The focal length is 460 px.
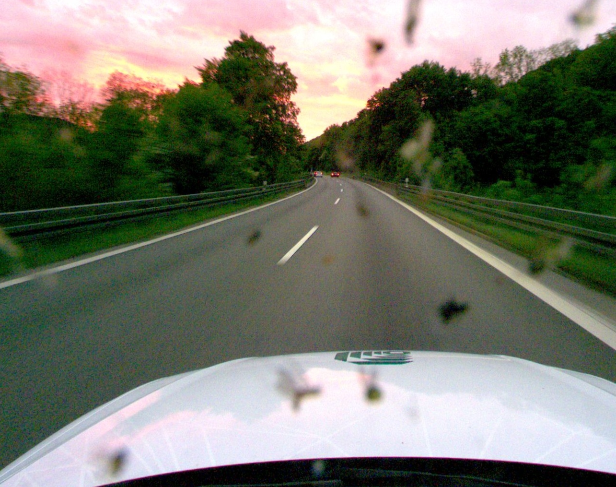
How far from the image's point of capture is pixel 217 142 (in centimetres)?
2703

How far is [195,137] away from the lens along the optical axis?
85.2 feet

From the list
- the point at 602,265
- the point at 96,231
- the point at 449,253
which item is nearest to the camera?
the point at 602,265

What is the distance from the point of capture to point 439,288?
20.7 ft

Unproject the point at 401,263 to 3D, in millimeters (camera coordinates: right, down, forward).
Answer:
(1687, 345, 8265)

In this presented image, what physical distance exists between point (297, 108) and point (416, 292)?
190 ft

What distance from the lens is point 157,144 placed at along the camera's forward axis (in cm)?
2603

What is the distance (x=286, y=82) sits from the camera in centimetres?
5536

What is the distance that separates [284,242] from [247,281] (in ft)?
14.2

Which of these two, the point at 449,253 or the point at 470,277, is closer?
the point at 470,277

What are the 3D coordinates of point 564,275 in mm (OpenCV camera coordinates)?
(3976, 510, 6898)

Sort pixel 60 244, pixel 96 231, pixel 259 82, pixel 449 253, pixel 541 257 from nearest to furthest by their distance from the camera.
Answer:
pixel 541 257 < pixel 449 253 < pixel 60 244 < pixel 96 231 < pixel 259 82

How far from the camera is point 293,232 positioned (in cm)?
1351

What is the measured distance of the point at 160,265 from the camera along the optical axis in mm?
8992

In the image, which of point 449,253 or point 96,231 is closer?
point 449,253

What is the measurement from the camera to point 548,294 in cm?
578

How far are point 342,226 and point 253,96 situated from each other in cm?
3654

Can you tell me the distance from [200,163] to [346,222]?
13.1 meters

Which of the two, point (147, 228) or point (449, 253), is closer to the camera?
point (449, 253)

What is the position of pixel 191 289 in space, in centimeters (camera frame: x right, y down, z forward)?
(-157, 59, 687)

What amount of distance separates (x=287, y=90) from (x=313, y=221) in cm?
4553

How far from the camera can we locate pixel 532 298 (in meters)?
5.64

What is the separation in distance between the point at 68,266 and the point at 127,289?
9.07 feet
